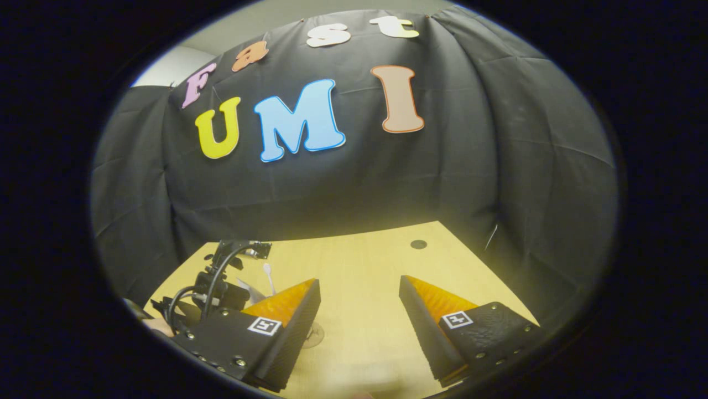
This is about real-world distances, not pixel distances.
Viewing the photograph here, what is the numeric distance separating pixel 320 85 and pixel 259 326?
729mm

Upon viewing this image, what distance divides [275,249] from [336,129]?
22.17 inches

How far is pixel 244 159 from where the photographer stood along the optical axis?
0.65 meters

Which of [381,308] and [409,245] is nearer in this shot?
[381,308]

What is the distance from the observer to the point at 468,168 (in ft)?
1.72

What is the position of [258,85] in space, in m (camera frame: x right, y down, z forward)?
(-0.437, -0.611, 0.532)

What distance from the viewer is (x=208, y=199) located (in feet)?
2.35

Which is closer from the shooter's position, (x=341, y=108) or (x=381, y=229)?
(x=341, y=108)

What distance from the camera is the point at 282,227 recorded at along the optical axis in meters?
0.72

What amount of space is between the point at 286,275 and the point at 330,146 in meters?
0.49

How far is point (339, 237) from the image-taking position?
687 millimetres

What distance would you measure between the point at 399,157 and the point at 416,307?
1.839ft

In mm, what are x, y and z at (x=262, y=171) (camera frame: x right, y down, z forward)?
(-386, -156, 661)

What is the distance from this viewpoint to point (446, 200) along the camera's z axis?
0.59m

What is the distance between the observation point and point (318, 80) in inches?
19.98

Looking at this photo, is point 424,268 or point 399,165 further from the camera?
point 399,165

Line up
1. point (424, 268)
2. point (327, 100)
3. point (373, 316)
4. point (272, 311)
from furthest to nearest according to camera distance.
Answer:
point (327, 100) > point (424, 268) > point (373, 316) > point (272, 311)

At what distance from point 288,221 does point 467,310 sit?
2.394 ft

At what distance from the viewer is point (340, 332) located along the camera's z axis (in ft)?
0.82

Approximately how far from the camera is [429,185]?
600mm

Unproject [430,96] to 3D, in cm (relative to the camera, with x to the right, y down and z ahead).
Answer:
(27.1, -43.5, 48.0)

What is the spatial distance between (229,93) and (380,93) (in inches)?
29.29

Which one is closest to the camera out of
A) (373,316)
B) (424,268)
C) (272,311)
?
(272,311)
